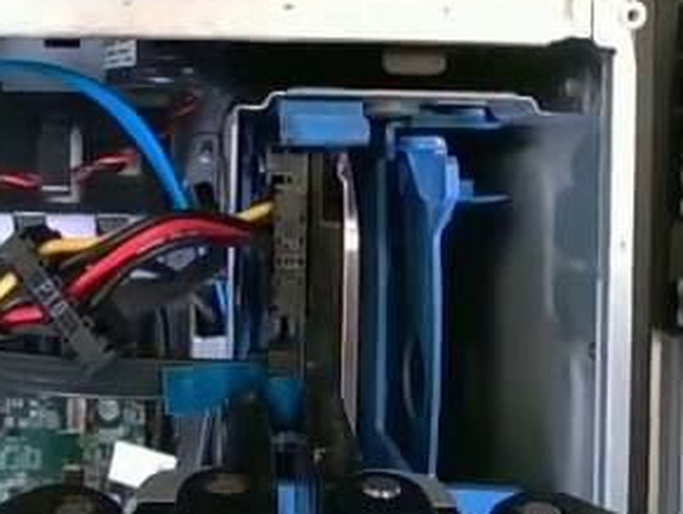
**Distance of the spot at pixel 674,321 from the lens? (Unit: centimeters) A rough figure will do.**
Around 34 centimeters

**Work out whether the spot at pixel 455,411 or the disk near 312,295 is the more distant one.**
The spot at pixel 455,411

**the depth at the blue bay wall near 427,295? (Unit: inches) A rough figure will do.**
Around 8 inches

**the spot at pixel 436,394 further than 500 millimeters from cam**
No

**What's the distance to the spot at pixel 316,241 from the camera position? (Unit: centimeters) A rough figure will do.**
Around 18 centimeters

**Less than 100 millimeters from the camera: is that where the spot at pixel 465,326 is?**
No

